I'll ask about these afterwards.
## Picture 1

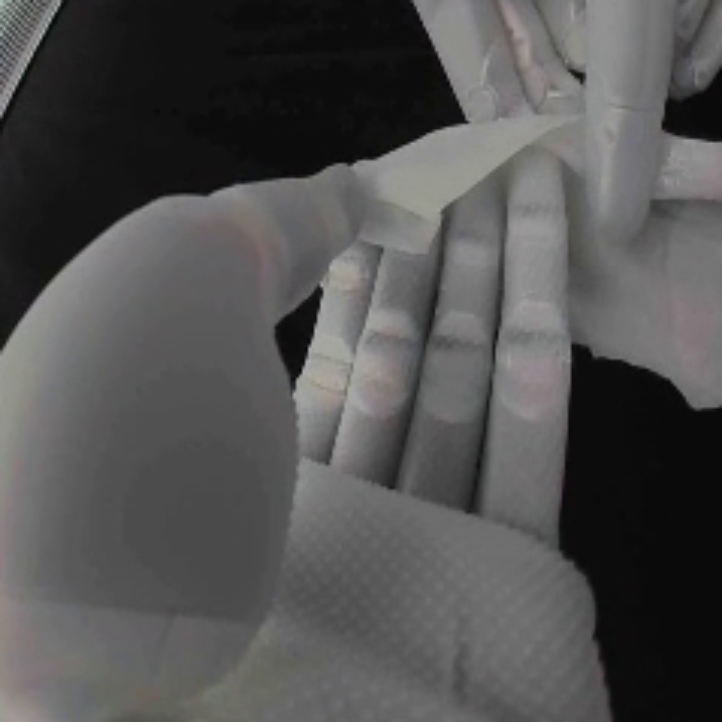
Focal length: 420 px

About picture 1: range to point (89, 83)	0.829 m
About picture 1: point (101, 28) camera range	0.878 m
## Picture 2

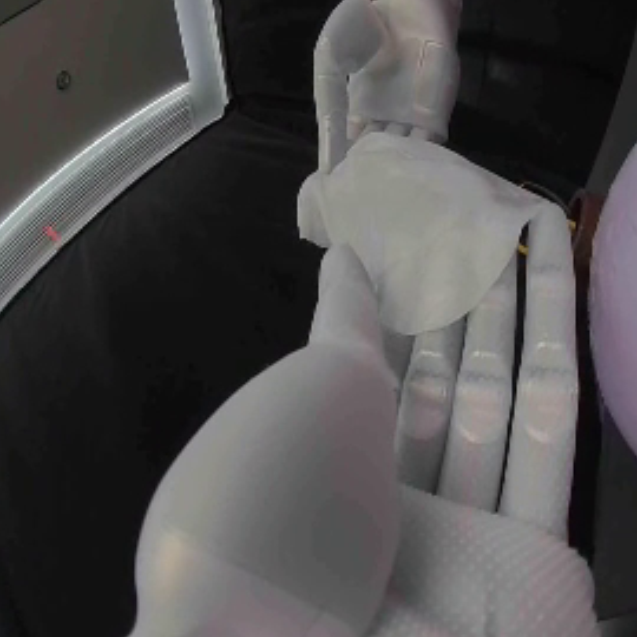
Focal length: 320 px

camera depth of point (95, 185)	1.175 m
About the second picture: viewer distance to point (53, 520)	0.518 m
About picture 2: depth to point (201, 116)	1.576 m
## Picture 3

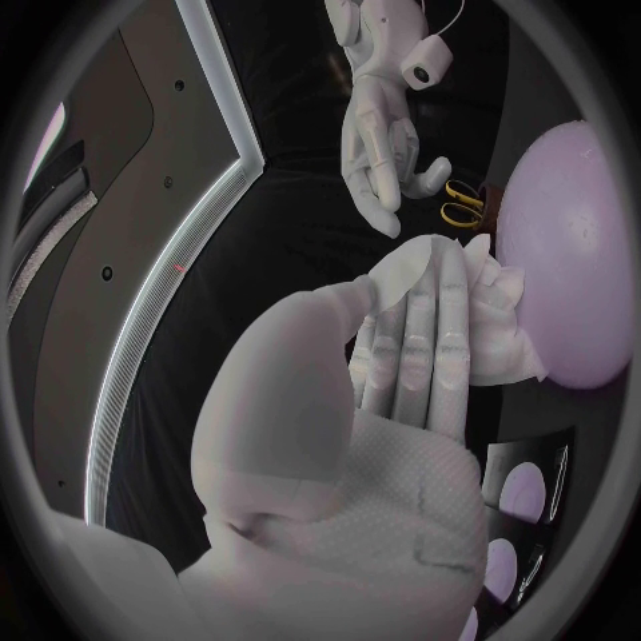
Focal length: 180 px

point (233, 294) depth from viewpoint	0.895 m
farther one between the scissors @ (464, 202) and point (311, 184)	point (311, 184)
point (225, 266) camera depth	1.016 m
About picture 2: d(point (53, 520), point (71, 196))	1.068 m
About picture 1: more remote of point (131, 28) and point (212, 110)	point (131, 28)
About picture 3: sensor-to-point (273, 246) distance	0.965 m
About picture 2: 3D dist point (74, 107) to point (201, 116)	0.731 m
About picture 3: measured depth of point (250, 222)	1.149 m
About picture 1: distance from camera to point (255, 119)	0.715 m
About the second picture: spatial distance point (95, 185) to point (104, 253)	0.371 m
